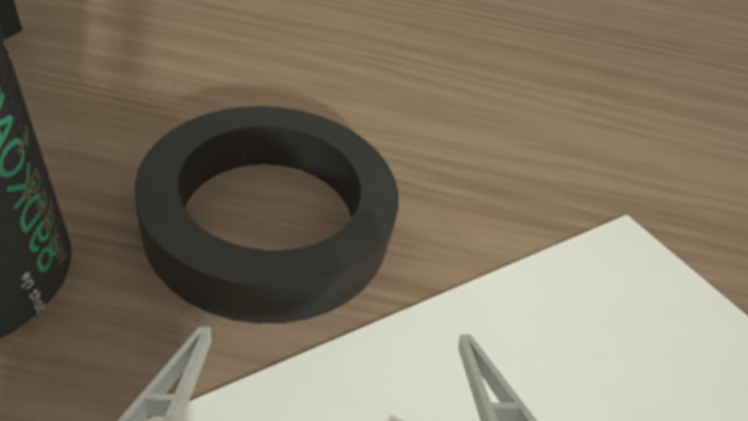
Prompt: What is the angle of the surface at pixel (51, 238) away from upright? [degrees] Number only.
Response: 0

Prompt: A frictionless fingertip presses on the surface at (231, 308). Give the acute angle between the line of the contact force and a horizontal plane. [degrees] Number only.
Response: 0

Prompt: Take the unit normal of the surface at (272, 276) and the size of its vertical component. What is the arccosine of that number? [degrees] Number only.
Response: 0

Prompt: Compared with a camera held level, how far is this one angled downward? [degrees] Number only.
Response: 44

